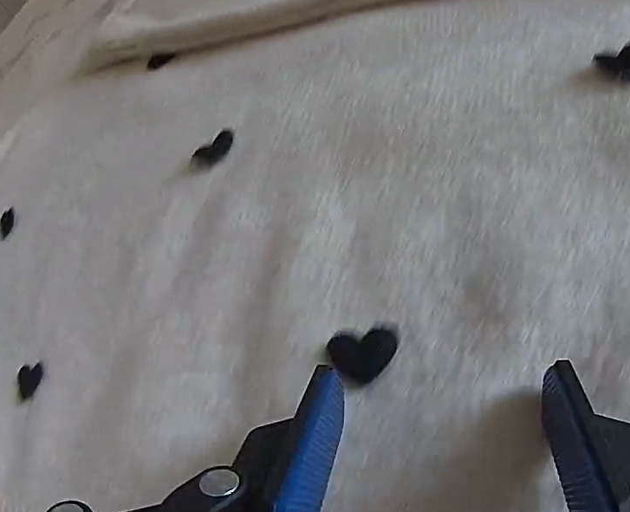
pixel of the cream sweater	(439, 201)
